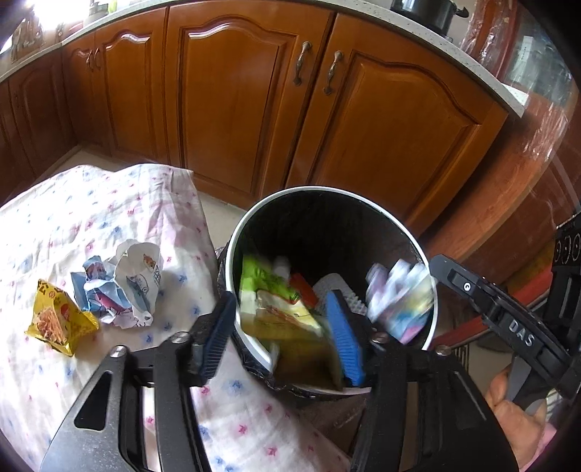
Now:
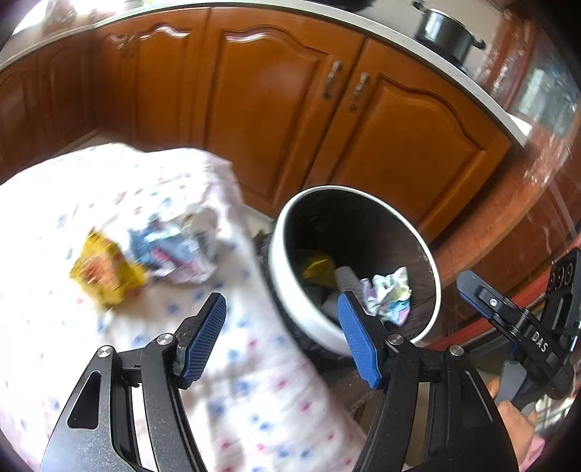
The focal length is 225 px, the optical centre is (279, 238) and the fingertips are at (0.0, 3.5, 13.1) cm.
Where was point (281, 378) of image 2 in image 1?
[242, 423]
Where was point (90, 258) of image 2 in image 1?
[42, 312]
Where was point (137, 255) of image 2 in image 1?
[83, 302]
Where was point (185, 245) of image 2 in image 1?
[120, 291]
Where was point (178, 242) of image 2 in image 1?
[114, 288]
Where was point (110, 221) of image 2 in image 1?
[67, 259]
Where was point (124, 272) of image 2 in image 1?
[75, 319]
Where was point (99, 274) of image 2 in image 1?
[51, 328]
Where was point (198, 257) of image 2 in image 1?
[135, 303]
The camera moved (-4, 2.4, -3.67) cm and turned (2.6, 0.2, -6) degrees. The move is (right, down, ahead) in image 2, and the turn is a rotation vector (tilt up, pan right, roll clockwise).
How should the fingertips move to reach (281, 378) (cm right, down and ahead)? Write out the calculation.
Same point in image 1: (242, 423)
Lens distortion: too large to triangulate
Depth ≈ 14.2 cm
Right of the camera ≈ 0.1 cm
Down from the camera ≈ 10.3 cm
Offset = (right, down, depth) − fingertips = (0.1, 10.3, 14.2) − (0.0, 3.5, 13.1) = (0.1, 6.8, 1.1) cm
Between the fingers? no
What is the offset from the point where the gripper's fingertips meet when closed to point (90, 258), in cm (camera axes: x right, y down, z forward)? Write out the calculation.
Same point in image 1: (42, 312)
Lens distortion: too large to triangulate
Depth ≈ 11.6 cm
Right of the camera ≈ -13.3 cm
Down from the camera ≈ 1.4 cm
Offset = (right, down, depth) − fingertips = (-13.3, 1.4, 11.6) − (0.0, 3.5, 13.1) = (-13.3, -2.1, -1.5) cm
Between the fingers? no
